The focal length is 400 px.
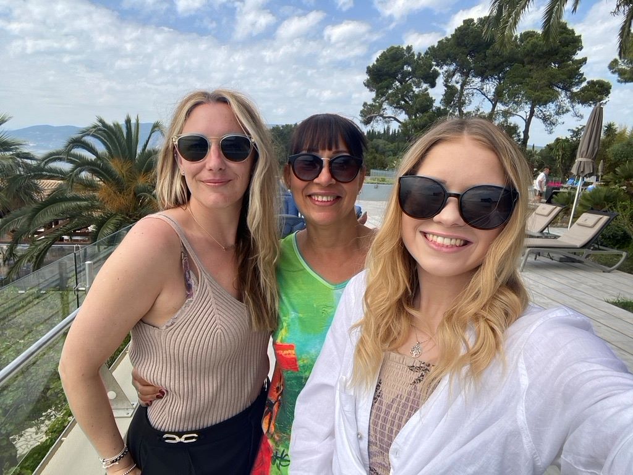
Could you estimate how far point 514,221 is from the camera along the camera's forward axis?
1073mm

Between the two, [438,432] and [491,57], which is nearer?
[438,432]

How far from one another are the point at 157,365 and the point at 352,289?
0.70 m

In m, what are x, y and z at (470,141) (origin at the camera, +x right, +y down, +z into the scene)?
(0.42, -0.26, 1.10)

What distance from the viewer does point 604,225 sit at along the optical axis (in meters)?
7.41

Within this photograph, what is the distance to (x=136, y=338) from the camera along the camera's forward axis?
1.34 meters

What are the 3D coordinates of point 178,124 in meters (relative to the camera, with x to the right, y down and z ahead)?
(-0.54, -0.44, 1.57)

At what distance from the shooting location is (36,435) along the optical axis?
2.28m

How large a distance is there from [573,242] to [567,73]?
894 inches

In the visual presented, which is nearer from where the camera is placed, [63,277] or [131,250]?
[131,250]

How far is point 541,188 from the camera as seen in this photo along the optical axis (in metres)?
14.2

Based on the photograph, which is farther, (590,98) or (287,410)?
(590,98)

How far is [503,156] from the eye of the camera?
108 cm

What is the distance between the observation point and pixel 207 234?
153 centimetres

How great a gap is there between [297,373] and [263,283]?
1.18 ft

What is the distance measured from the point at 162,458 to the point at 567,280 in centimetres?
724

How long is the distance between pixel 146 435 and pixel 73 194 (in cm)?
1147

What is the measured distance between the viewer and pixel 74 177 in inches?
416

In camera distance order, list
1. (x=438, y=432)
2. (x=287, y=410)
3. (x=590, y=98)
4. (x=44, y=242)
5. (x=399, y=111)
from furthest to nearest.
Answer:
1. (x=399, y=111)
2. (x=590, y=98)
3. (x=44, y=242)
4. (x=287, y=410)
5. (x=438, y=432)

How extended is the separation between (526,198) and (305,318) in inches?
33.3

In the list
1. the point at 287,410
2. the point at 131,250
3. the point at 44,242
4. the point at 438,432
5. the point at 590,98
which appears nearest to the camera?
the point at 438,432

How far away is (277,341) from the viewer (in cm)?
153

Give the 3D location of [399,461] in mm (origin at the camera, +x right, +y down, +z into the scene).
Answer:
(208, 561, 1002)
